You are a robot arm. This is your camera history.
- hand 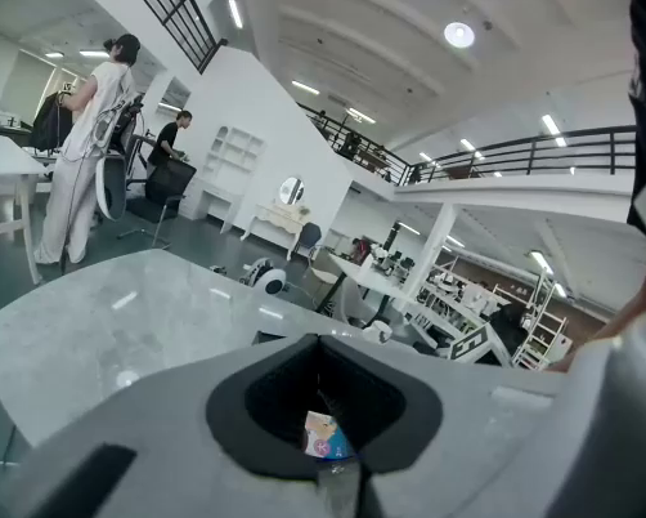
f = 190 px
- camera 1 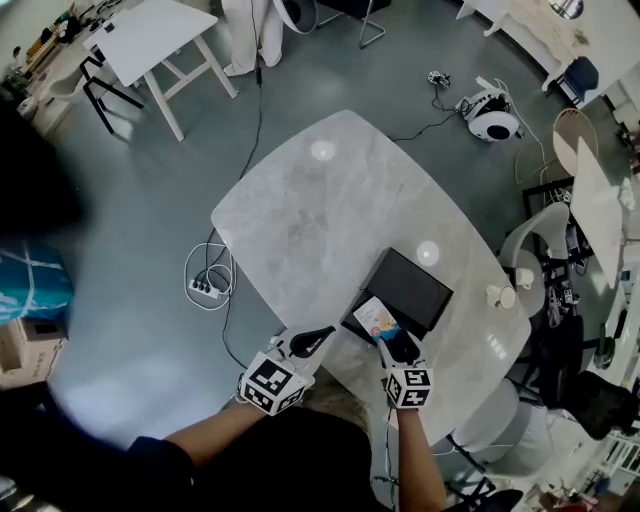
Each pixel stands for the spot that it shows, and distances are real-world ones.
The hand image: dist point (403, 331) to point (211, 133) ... 5.18 meters.
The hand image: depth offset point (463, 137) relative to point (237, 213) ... 1.34 meters.
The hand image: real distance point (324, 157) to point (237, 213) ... 2.12 meters.
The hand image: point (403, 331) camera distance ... 3.17 meters.
